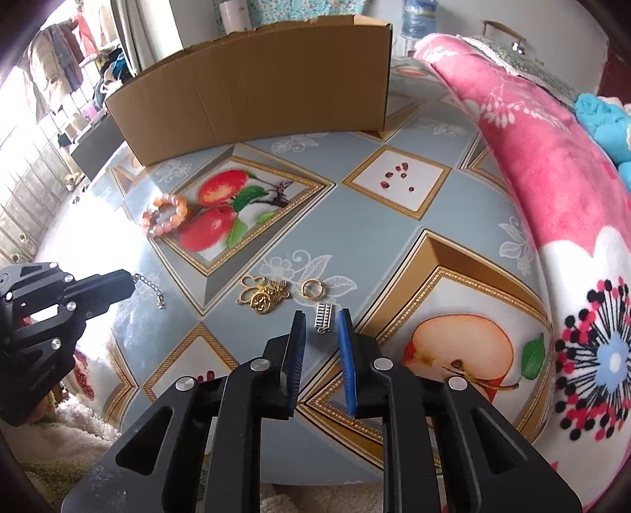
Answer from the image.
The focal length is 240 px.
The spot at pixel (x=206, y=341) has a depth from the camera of 12.8 cm.
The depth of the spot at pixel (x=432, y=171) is 17.5 cm.
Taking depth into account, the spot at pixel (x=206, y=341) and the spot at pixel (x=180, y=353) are 2.1 cm apart.
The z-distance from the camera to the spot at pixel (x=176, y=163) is 22.4 cm.
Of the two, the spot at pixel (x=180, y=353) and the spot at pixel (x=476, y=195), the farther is the spot at pixel (x=476, y=195).
